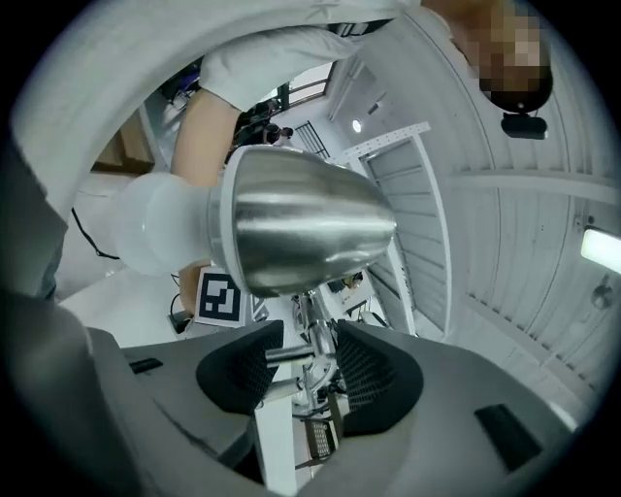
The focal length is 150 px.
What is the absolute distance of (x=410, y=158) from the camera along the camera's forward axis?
0.688 m

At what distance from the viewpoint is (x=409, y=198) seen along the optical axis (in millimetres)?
894

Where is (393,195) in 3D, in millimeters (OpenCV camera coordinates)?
(667, -420, 1055)

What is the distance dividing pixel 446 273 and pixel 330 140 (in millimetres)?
6749

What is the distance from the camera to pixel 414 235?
1049 millimetres

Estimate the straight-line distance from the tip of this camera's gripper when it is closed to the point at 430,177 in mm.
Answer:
952

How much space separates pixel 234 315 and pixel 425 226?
3.891 feet

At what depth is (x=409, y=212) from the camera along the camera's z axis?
0.971 metres

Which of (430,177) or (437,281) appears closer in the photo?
(430,177)

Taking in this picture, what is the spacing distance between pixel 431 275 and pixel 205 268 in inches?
58.86

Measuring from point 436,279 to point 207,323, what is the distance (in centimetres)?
147.1

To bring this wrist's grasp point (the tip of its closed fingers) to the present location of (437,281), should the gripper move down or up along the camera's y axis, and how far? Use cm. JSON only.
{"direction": "down", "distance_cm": 23.9}

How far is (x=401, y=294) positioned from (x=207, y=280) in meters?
0.969

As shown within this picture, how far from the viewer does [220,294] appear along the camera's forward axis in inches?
5.67

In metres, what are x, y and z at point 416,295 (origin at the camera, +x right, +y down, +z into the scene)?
(1.258, 0.572, 1.473)

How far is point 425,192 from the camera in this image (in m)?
0.730

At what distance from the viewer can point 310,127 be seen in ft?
17.742

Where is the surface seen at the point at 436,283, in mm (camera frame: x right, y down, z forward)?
(1089, 317, 1025)

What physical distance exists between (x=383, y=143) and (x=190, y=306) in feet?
2.760

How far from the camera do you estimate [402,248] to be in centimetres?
134.9

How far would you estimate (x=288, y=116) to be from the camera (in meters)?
4.769
